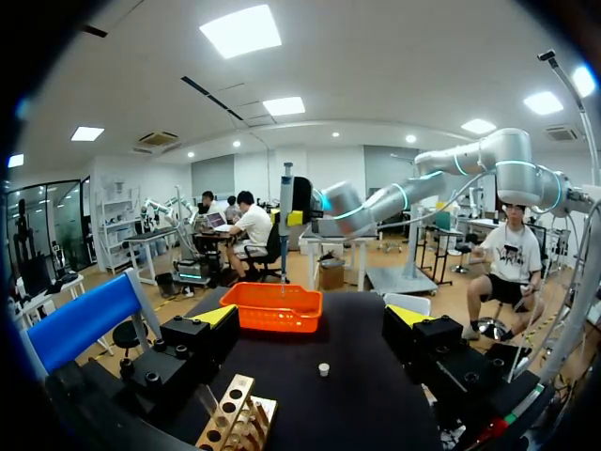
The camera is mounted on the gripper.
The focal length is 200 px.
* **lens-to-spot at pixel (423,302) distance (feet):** 4.7
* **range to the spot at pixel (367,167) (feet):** 16.7
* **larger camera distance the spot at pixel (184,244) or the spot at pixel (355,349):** spot at pixel (184,244)
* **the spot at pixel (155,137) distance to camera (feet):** 8.8
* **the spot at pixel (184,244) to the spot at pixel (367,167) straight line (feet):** 15.5
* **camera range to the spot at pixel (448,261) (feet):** 9.9
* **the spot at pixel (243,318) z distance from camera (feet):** 1.7
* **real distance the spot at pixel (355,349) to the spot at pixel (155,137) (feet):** 14.6
